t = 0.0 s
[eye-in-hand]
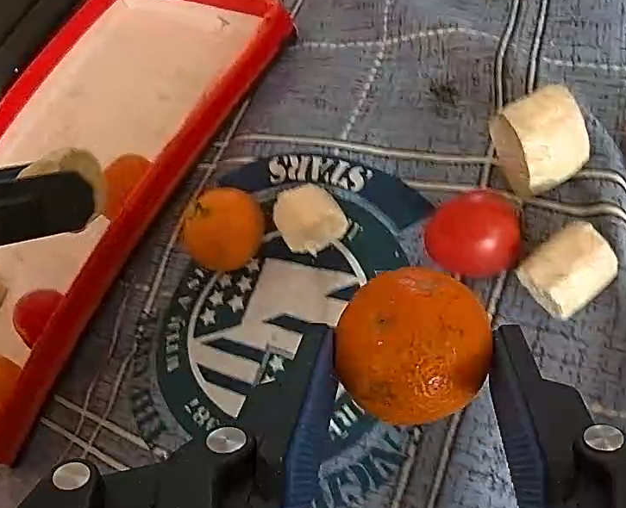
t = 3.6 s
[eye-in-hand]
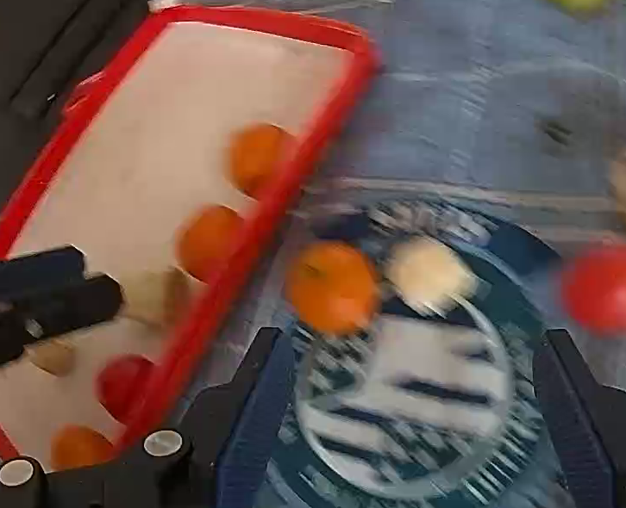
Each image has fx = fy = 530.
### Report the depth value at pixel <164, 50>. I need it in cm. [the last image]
About 37.0 centimeters

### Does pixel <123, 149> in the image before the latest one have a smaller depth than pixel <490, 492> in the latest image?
No

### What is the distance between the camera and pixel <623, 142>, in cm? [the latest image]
About 19.0 centimeters

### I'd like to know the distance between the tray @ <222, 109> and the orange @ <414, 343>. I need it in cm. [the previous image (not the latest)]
About 19.6 centimeters

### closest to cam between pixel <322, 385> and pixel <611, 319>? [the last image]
Pixel <611, 319>

